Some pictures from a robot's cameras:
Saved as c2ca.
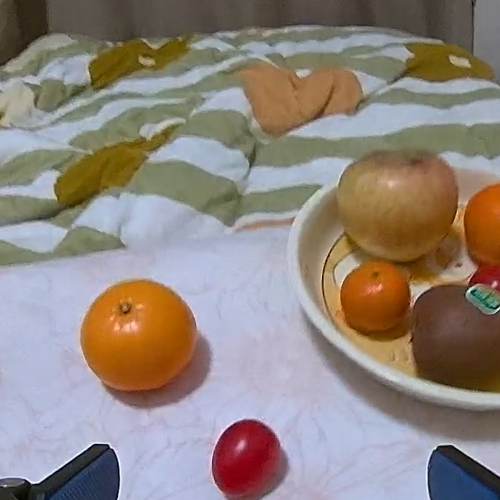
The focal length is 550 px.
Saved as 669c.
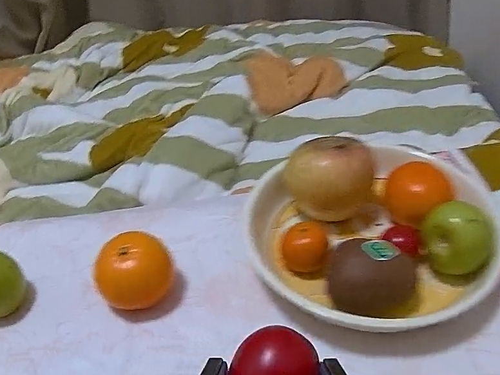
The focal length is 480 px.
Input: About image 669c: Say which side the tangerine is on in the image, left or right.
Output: left
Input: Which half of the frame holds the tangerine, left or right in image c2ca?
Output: left
